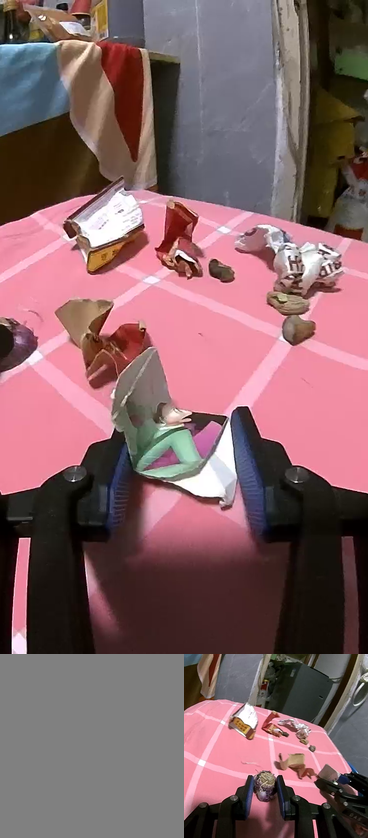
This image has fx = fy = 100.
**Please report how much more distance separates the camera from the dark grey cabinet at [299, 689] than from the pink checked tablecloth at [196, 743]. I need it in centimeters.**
80.3 cm

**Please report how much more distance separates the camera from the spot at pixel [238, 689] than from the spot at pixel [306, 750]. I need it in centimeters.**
27.1 cm

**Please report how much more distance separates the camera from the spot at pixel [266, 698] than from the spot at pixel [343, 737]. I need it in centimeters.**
61.7 cm

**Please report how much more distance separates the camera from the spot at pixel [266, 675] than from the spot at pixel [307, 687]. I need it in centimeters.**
36.3 cm

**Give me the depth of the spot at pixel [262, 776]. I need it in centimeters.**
11.1 cm

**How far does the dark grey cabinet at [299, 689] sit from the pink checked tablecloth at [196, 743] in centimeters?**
104.7 cm

